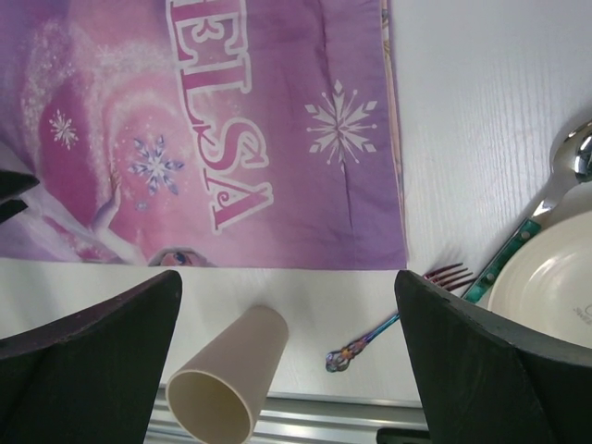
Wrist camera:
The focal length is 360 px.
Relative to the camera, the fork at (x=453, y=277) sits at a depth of 0.333m.
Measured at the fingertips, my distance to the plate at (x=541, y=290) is 0.274m.
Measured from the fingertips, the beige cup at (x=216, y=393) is 0.271m away.
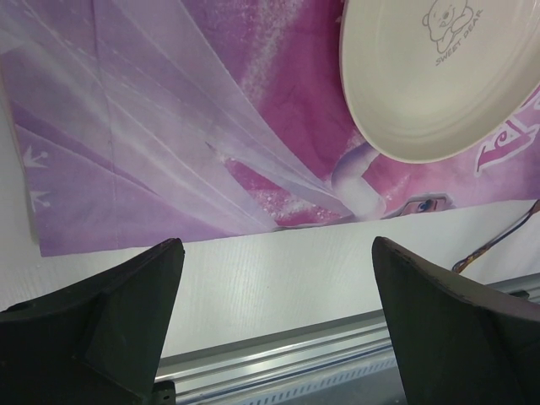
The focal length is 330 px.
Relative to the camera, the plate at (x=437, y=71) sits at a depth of 0.244m.
